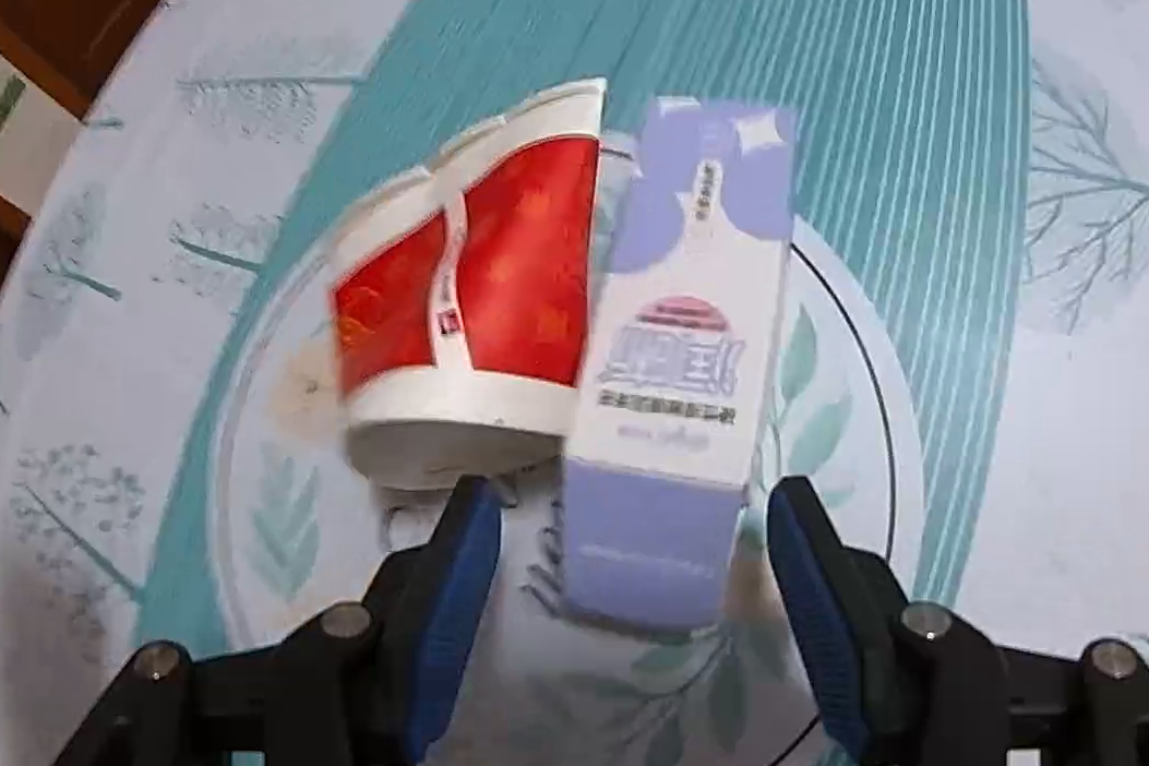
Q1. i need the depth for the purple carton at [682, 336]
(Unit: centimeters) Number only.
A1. 11.8

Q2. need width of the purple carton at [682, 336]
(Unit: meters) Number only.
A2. 0.032

